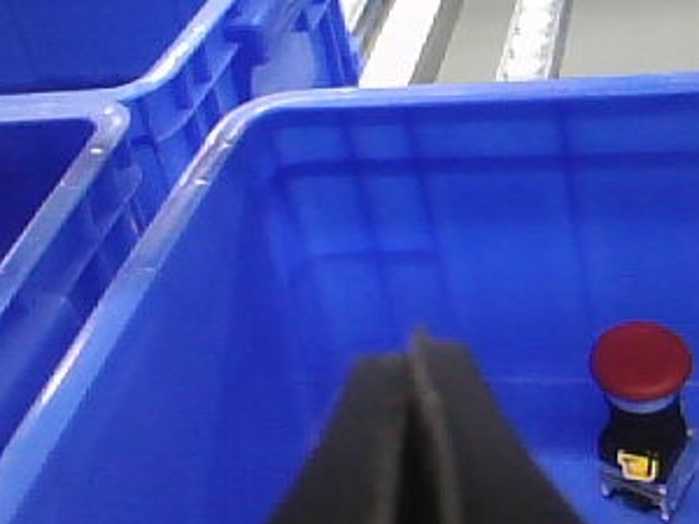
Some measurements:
- Would shoving the red button at (x=641, y=359) rightward bring it closer to the middle of the picture?
A: no
B: yes
- A
- Which image direction, left or right, takes a centred tool toward the red button at (x=641, y=359)?
A: right
B: left
- A
